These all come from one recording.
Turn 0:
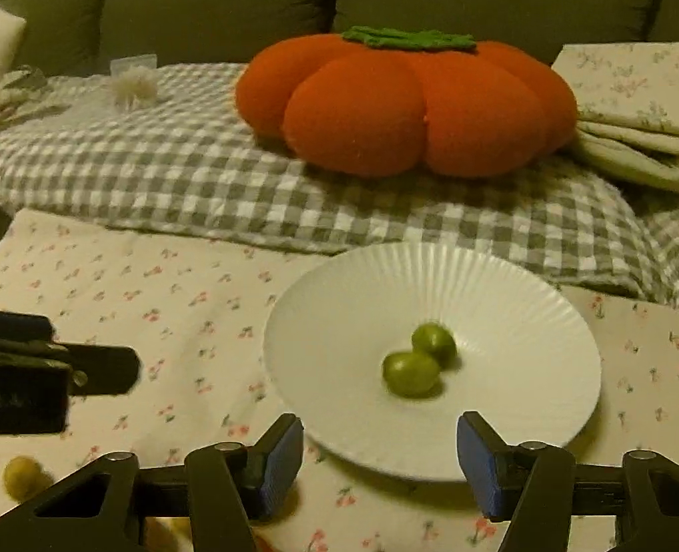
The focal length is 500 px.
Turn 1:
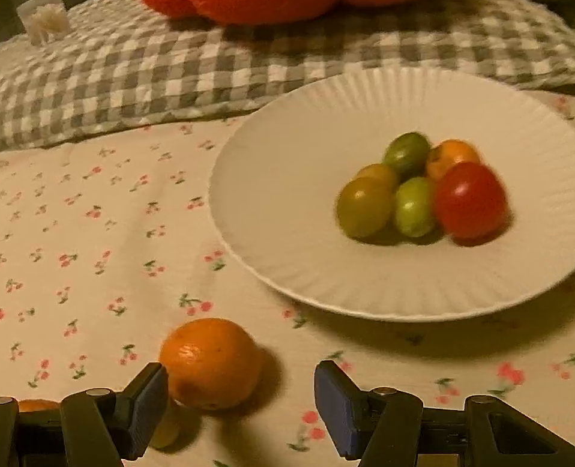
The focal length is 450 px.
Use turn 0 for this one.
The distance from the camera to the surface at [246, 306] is 38 cm.
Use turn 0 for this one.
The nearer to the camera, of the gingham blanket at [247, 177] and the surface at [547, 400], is the surface at [547, 400].
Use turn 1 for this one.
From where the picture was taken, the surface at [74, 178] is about 36 cm away.
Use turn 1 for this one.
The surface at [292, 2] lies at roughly 32 cm from the camera.
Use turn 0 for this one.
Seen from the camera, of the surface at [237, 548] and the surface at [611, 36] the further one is the surface at [611, 36].
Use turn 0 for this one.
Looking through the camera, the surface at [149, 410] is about 29 cm away.
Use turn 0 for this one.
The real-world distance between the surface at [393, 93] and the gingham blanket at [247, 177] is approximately 16 cm.
